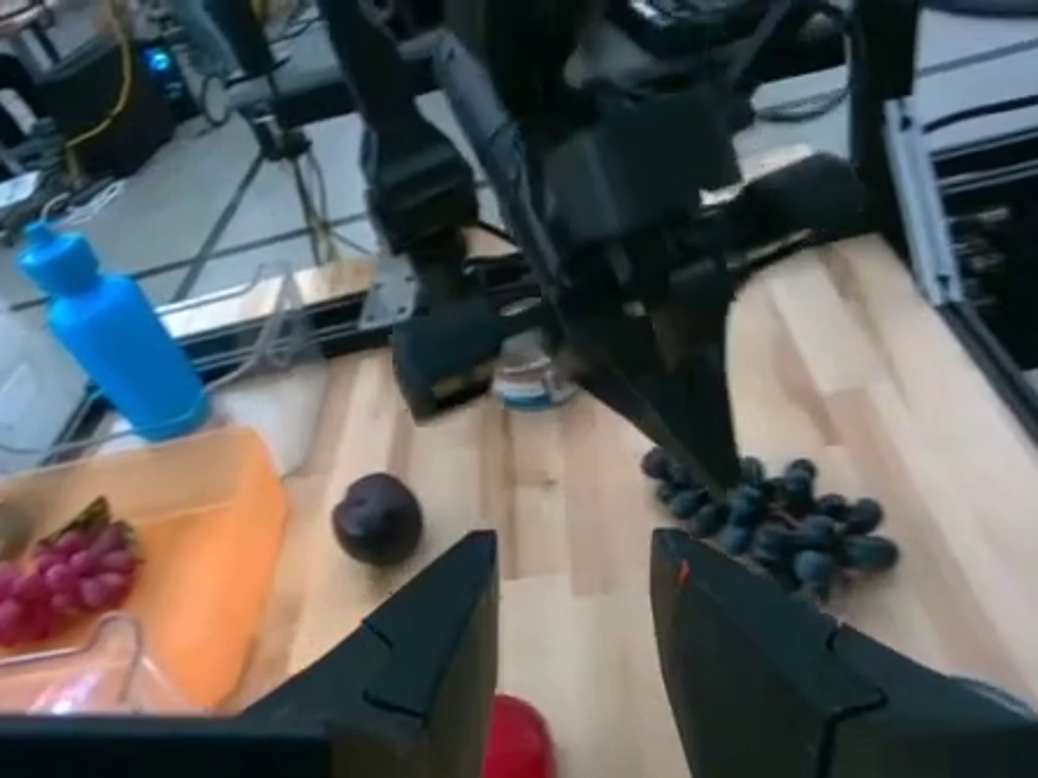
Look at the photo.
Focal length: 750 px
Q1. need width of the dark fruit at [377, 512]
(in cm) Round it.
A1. 6 cm

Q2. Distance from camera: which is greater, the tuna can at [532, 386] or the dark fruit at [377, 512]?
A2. the tuna can

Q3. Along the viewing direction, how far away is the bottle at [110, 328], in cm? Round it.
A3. 58 cm

